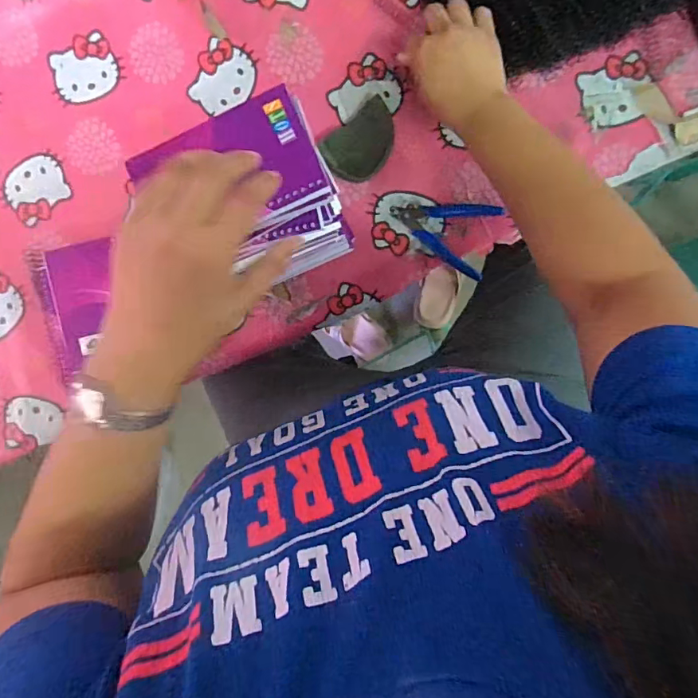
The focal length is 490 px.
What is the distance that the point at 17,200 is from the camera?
1.921 feet

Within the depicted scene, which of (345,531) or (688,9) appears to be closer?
(345,531)

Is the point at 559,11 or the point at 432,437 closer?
the point at 432,437

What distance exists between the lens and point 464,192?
0.55 meters

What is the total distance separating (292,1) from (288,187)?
0.34 metres

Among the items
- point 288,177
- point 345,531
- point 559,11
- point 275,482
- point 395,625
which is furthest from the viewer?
point 559,11

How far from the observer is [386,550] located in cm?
24.2

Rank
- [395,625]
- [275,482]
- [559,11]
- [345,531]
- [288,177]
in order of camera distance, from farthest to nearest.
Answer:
[559,11], [288,177], [275,482], [345,531], [395,625]

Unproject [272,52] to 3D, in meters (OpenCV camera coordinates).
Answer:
(-0.087, -0.337, 0.554)

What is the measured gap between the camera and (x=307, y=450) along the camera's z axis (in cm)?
31.1

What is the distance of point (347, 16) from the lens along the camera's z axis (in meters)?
0.55

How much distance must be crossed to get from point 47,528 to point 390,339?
1005 millimetres

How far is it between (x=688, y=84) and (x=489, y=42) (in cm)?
24.3

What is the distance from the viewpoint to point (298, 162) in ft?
1.16

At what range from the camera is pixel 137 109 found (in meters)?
0.57

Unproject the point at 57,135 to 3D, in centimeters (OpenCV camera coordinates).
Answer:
(-34.4, -25.3, 57.6)

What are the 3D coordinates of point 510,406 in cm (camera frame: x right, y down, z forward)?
(9.6, 3.4, 29.0)

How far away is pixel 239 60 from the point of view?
558 mm

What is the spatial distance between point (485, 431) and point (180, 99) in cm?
52.3

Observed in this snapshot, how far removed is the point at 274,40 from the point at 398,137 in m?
0.18

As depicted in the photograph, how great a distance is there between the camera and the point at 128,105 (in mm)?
575

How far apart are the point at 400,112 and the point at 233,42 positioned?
0.675ft

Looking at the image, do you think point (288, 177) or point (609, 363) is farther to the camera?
point (288, 177)
